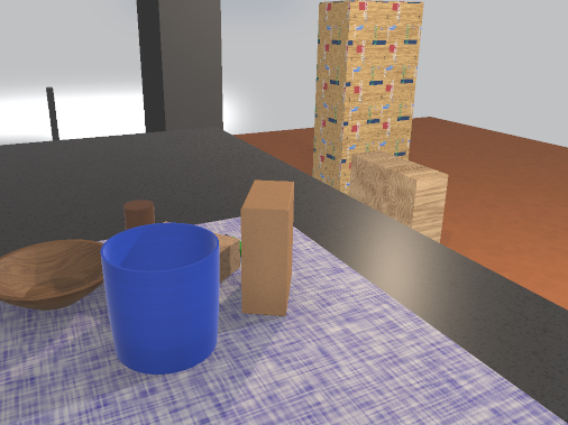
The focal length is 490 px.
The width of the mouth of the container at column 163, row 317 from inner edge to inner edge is 3.0 inches.
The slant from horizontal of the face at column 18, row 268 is 43°.
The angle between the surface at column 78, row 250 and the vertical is 43°.
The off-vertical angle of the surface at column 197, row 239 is 1°.
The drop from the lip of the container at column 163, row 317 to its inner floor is 3.0 inches.
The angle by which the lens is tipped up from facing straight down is 69°.
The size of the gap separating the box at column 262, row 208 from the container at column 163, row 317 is 1.0 inches.
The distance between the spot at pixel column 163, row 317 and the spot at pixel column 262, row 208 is 4.3 inches.
